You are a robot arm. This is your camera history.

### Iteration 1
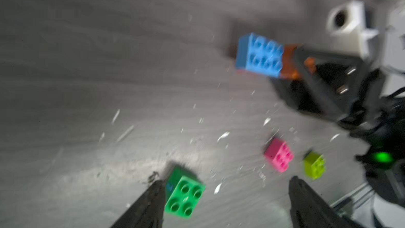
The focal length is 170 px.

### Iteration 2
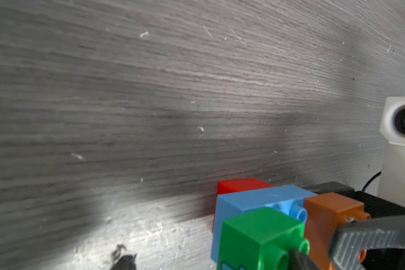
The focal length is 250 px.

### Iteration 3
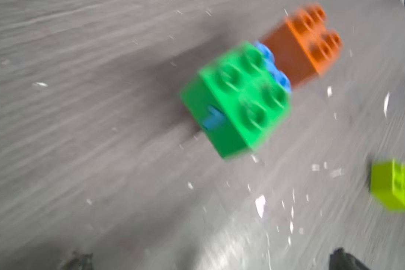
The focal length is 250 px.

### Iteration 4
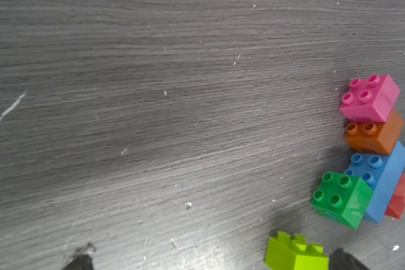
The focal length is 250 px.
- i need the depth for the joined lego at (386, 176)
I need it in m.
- 0.19 meters.
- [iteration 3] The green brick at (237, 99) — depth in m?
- 0.09 meters.
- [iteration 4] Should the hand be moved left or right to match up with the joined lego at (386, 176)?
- Right.
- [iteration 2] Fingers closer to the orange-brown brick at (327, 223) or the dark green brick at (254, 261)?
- The dark green brick.
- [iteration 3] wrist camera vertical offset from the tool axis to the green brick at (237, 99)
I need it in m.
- Up by 0.06 meters.
